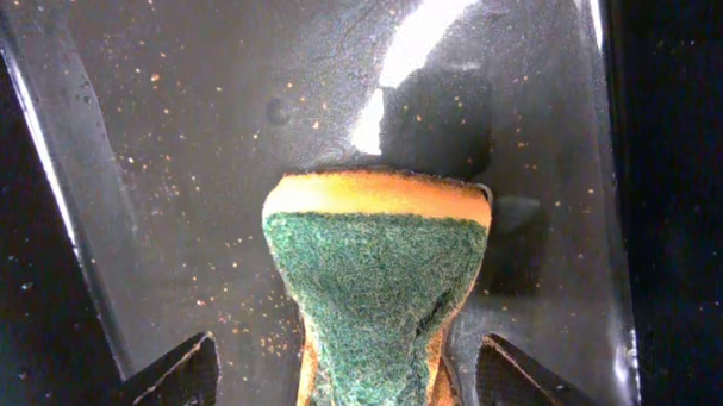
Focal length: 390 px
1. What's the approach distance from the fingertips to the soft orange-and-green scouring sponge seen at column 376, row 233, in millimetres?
8 mm
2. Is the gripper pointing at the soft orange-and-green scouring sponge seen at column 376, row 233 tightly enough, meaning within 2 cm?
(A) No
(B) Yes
A
